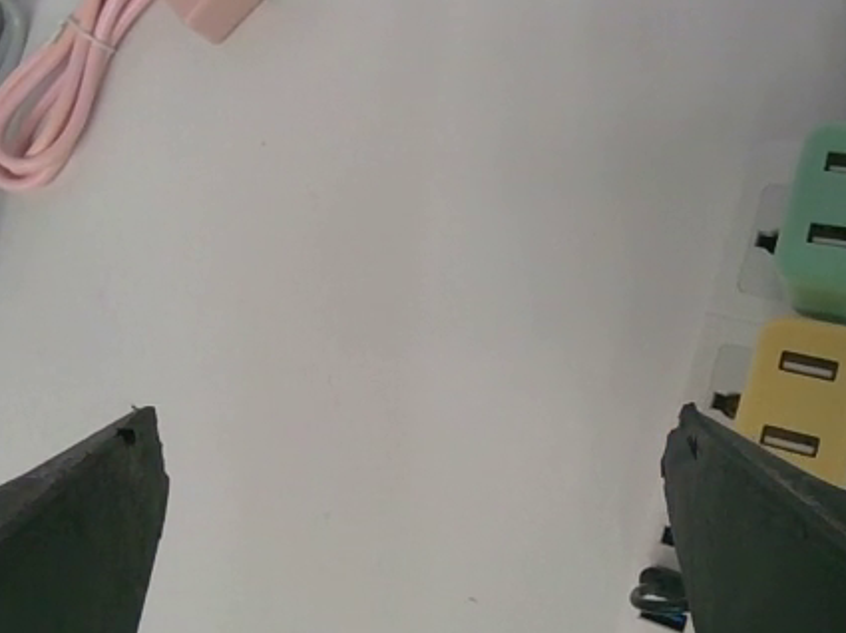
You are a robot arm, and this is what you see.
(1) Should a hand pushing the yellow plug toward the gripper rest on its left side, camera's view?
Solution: No.
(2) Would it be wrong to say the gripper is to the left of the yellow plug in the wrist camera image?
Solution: No.
